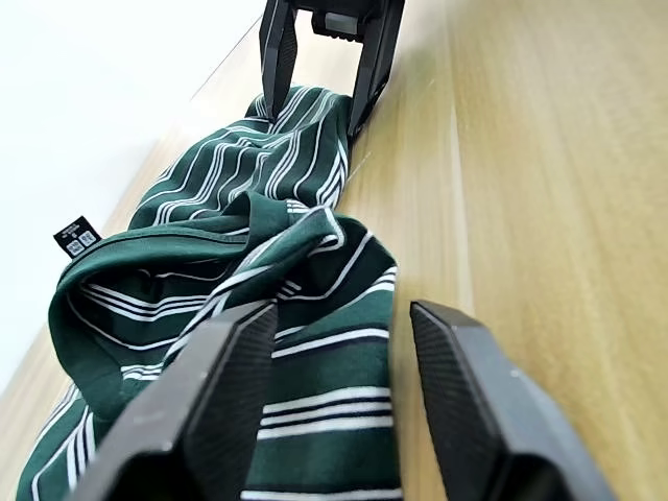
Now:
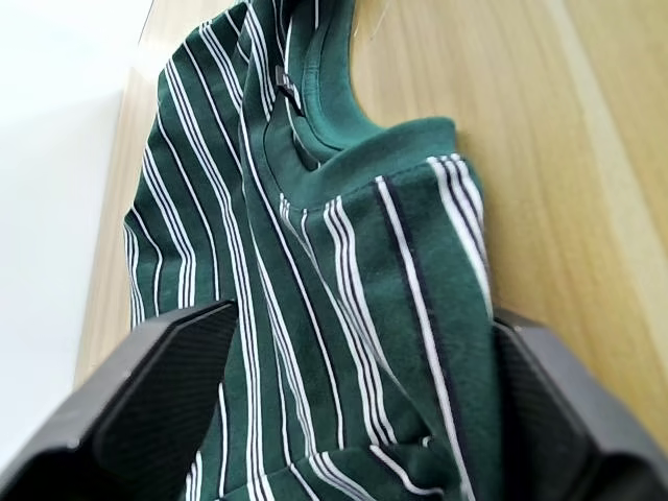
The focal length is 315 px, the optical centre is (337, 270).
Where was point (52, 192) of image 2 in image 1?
[47, 213]
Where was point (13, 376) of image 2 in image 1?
out of view
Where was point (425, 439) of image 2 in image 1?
out of view
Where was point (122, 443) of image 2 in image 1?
on the gripper
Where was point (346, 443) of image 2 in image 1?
out of view
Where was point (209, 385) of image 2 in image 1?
on the gripper
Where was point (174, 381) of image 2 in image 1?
on the gripper
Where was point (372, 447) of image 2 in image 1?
out of view
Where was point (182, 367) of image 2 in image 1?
on the gripper
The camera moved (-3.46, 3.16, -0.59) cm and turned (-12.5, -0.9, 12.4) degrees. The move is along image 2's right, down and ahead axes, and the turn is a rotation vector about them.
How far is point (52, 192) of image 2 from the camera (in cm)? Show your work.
In image 1: (47, 213)
Lens distortion: small
With the camera's turn undone = (47, 213) rotated by (12.5, 0.9, -12.4) degrees = (31, 207)
Disparity in x = 31 − 52 = -21 px
Pixels from centre = 31 − 337 = -306 px
Depth = (focal length × move right − pixels from centre × move ahead) / disparity = (315 × (-3.46) − (-306) × (-0.59)) / (-21) = (-1089.9 − 180.54) / (-21) = -1270.44 / (-21) = 60.5 cm
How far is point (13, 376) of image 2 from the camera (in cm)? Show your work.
In image 1: out of view, so can't triangulate
Estimated depth ≈ 50.7 cm
